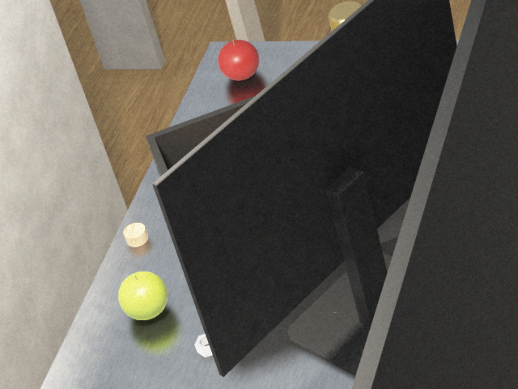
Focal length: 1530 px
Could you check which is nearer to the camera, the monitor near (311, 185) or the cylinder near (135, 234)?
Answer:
monitor
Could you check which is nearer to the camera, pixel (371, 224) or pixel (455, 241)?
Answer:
pixel (455, 241)
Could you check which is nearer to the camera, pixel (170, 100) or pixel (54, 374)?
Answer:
pixel (54, 374)
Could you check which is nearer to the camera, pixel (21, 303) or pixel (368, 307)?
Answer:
pixel (368, 307)
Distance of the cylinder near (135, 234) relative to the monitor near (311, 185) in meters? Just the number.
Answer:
0.54
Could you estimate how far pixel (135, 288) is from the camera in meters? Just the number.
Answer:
2.40
